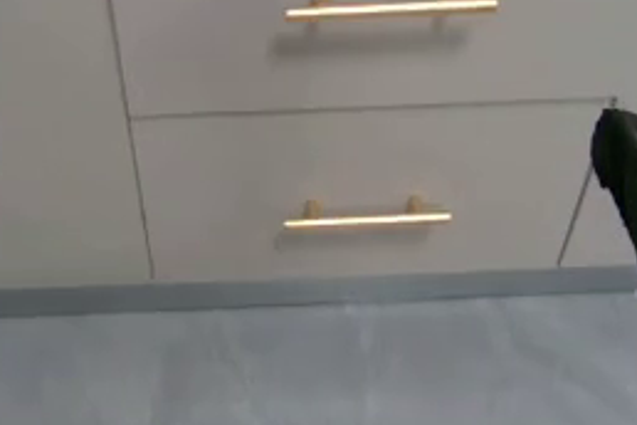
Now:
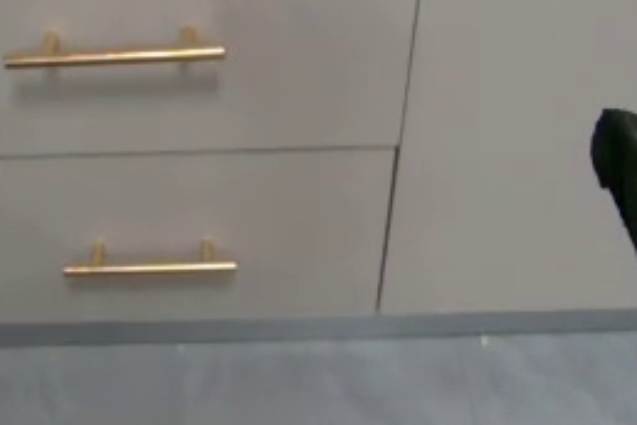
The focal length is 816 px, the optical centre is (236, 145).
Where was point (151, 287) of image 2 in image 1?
[348, 244]
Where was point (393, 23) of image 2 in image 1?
out of view
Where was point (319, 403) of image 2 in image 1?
[494, 357]
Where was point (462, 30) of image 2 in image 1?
out of view
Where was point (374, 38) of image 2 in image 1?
out of view
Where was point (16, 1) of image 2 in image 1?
out of view
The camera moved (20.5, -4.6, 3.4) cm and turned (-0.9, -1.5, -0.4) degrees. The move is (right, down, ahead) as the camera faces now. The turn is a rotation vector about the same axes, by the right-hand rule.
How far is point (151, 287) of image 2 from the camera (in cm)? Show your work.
Same point in image 1: (348, 244)
Lens distortion: small
With the camera's turn undone = (348, 244) rotated by (0.9, 1.5, 0.4) degrees = (369, 232)
Disparity in x = 369 - 151 = 218 px
Pixels from centre = 369 - 236 = 133 px
Depth = (focal length · move right - pixels from centre · move ahead) / disparity = (816 · 20.5 - 133 · 3.4) / 218 = (16728 - 452.2) / 218 = 16275.8 / 218 = 74.7 cm
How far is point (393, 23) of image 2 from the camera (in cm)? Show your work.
Same point in image 1: out of view, so can't triangulate
Depth by eye ≈ 55.0 cm
